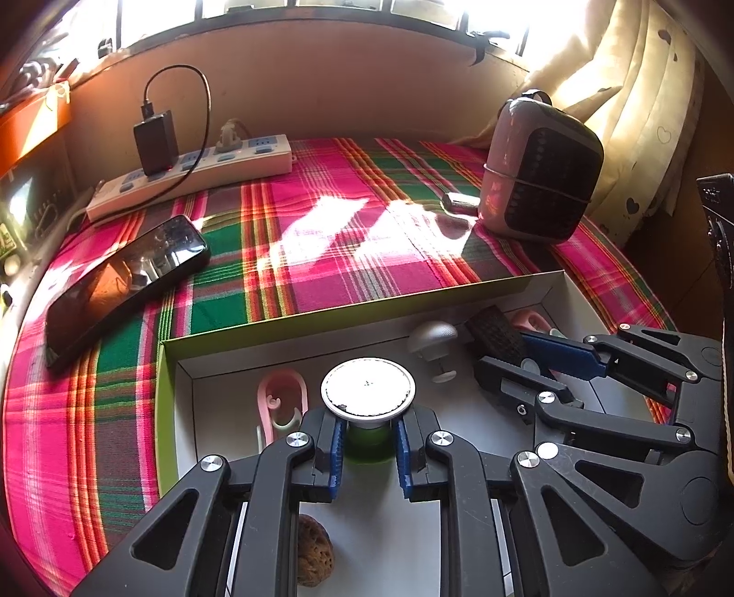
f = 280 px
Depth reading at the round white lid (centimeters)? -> The round white lid sits about 9.7 cm away.
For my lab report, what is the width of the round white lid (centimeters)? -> It's about 3.3 cm across.
